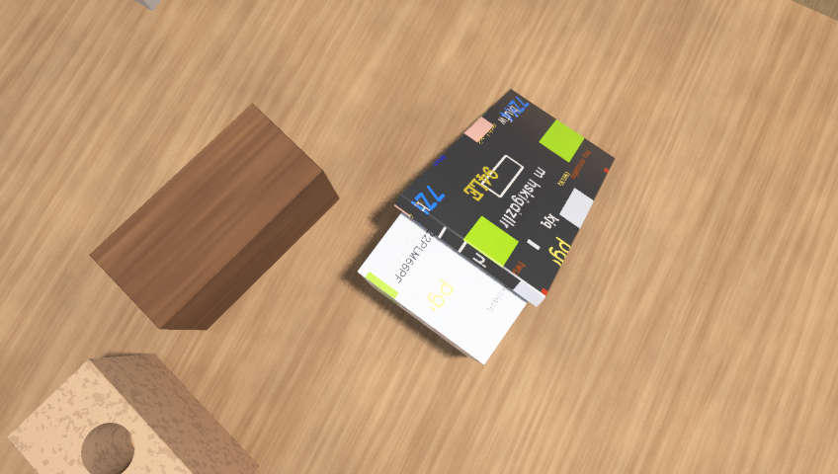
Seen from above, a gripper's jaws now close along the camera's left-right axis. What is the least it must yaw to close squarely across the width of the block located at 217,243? about 44 degrees
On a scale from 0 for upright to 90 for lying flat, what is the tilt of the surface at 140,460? about 90 degrees
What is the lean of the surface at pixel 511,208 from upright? about 52 degrees
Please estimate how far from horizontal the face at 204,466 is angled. about 90 degrees
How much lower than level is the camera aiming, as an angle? about 80 degrees
